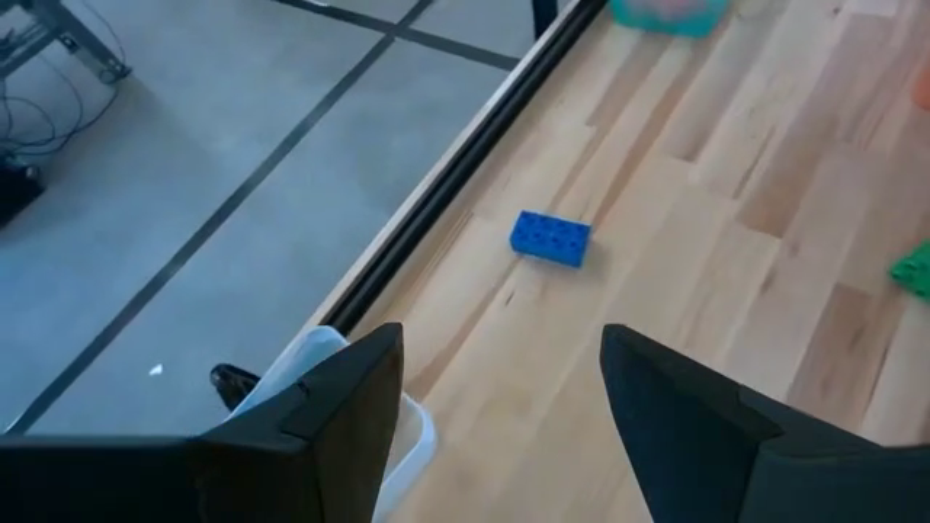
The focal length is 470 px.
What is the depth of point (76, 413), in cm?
148.8
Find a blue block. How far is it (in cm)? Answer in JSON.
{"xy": [547, 237], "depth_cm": 40.6}
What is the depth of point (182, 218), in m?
1.805
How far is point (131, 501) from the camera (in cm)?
3.6
